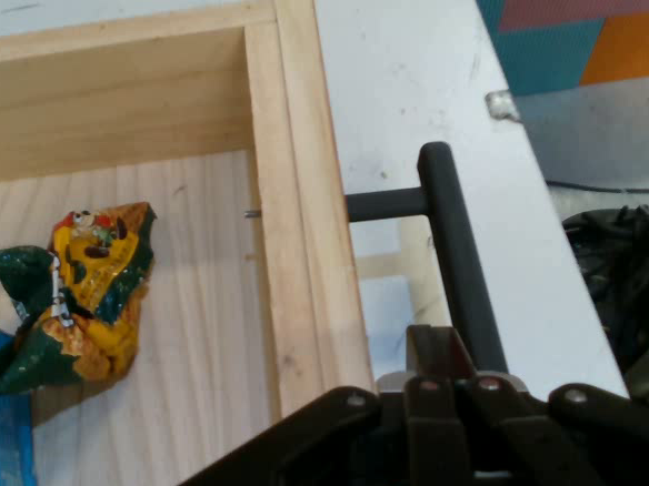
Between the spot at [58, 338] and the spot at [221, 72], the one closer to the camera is the spot at [58, 338].
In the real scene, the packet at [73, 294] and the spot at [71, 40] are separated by 0.108 m, point to point.
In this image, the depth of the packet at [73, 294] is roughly 0.280 m.
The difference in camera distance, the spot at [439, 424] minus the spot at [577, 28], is -0.789 m.
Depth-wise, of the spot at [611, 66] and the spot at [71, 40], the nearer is the spot at [71, 40].
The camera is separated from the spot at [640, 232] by 0.735 m.
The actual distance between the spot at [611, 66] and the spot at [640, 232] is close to 0.359 m.
